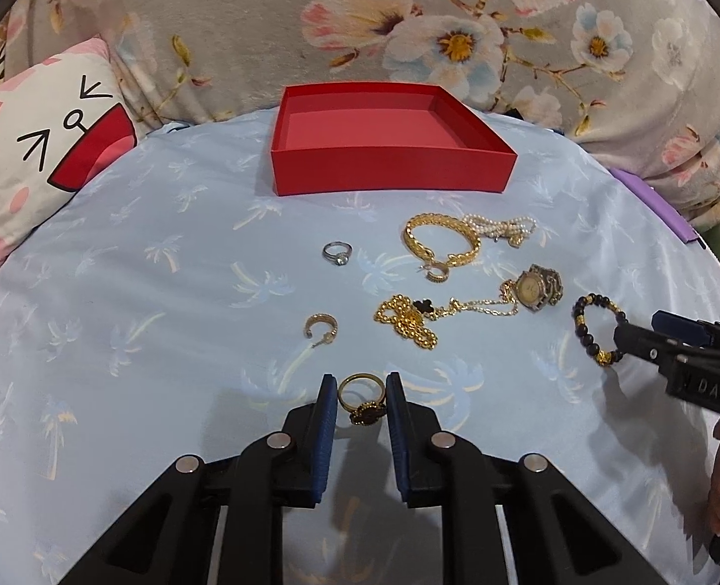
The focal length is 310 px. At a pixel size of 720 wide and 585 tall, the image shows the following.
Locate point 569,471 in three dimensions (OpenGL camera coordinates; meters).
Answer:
(0.105, -0.088, -0.106)

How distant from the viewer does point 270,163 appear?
1.039ft

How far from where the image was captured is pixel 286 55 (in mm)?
394

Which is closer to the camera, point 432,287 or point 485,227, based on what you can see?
point 432,287

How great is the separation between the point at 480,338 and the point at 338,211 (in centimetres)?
15.3

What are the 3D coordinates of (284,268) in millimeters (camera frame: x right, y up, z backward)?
(-50, 16, -199)

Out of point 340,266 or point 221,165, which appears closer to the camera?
point 340,266

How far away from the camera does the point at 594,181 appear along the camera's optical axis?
390 mm

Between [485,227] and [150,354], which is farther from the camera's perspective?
[485,227]

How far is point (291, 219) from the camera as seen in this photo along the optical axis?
0.787ft

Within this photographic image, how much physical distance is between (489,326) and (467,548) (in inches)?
5.85

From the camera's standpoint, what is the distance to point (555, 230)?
0.260m

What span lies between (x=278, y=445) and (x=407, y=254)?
0.552 ft

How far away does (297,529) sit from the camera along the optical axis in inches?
3.67

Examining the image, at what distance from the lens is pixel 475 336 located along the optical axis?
0.166m

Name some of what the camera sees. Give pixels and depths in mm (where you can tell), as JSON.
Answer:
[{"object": "empty red box", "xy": [390, 167], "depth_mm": 259}, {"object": "blue cloth", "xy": [136, 303], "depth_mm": 169}, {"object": "silver ring", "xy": [338, 252]}, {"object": "watch", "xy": [534, 289], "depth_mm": 179}, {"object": "gold hoop", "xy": [321, 327]}, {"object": "gold chain", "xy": [412, 318]}]

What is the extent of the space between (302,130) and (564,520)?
437mm

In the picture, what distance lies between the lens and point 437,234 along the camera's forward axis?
234 millimetres
